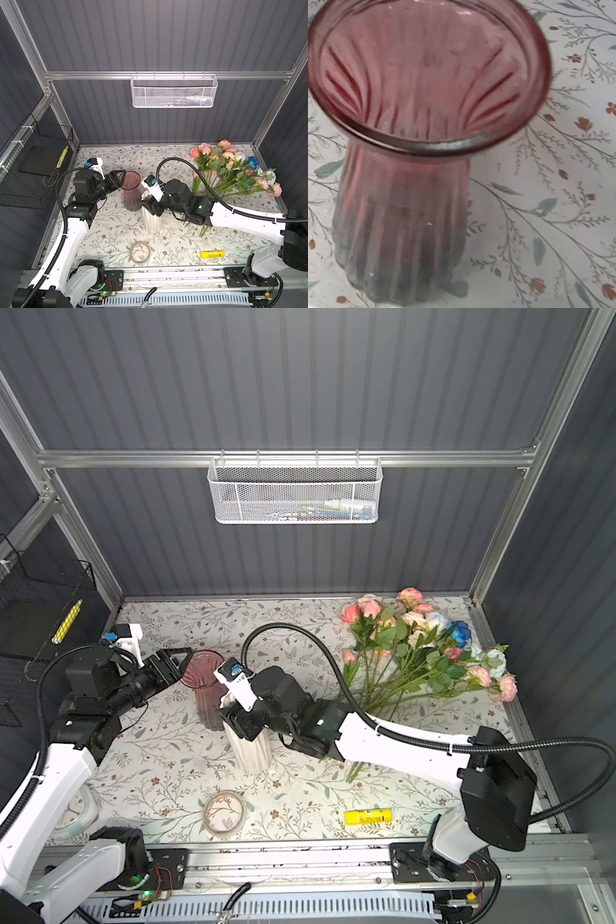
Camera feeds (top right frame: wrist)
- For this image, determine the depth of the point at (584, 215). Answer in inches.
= 15.3
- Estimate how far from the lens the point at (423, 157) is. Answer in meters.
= 0.138
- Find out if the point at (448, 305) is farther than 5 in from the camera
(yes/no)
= Yes.
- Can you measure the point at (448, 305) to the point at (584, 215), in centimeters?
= 14.4
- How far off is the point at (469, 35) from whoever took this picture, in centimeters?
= 19.1
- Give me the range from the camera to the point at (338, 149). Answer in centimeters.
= 36.8
